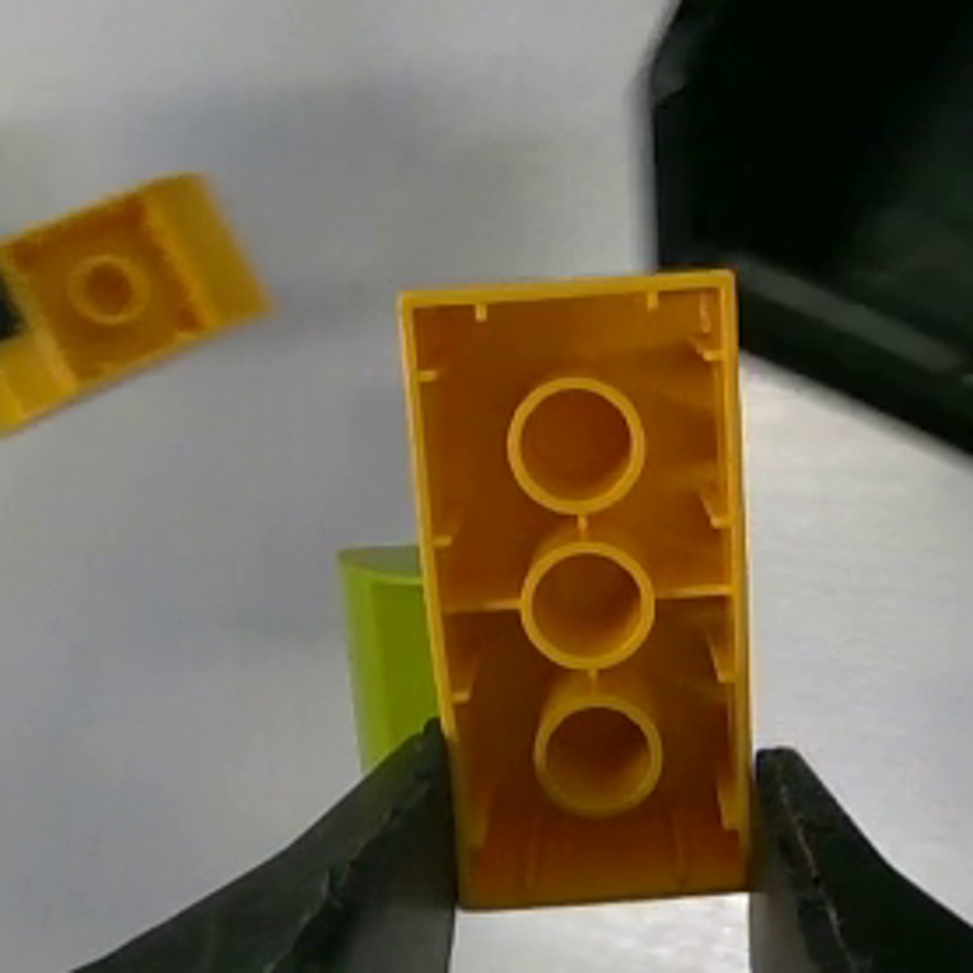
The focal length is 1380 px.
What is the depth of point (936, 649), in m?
0.32
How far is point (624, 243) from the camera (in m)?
0.34
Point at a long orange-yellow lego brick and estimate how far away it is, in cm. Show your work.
Position in the image: (575, 421)
Endpoints: (566, 285), (607, 896)
Span in pixels = √((607 − 566)² + (896 − 285)²) = 612 px
True span ≈ 6.4 cm
Depth = focal length × true span / span in pixels = 1380 × 6.4 / 612 = 14.4 cm
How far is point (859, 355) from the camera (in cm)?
28.4
